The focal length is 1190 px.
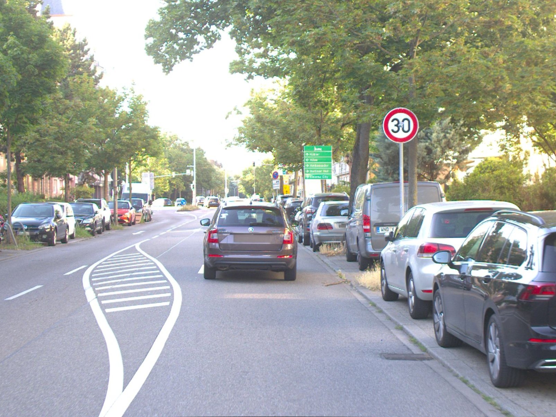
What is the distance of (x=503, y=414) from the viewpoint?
887 cm

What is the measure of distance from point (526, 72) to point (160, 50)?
1276 centimetres

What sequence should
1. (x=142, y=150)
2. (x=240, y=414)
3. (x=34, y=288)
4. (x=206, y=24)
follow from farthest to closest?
(x=142, y=150) → (x=206, y=24) → (x=34, y=288) → (x=240, y=414)

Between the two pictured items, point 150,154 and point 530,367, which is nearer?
point 530,367

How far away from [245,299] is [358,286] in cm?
344

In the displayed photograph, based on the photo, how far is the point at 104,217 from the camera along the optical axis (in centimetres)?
5221

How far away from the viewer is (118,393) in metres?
9.31

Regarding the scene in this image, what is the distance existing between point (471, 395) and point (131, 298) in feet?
28.2

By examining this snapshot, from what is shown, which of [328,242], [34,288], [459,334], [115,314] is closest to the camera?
[459,334]

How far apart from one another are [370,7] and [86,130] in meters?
30.0

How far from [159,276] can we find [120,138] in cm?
3853

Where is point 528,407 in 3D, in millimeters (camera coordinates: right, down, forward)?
(1905, 1502, 9089)

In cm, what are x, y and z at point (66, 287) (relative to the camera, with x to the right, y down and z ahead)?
(-356, 133, 2006)

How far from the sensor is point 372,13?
71.8 ft

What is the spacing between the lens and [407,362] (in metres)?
11.9

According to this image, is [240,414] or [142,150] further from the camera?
[142,150]

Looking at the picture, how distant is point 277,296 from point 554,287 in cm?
998

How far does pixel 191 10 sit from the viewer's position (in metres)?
29.5

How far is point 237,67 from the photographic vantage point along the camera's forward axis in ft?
143

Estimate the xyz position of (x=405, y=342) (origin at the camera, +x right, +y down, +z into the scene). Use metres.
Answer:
(1.43, 1.49, 13.42)

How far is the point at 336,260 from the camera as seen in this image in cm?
2892

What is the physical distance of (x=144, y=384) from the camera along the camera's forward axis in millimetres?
9819

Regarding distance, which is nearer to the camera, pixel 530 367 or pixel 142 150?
pixel 530 367
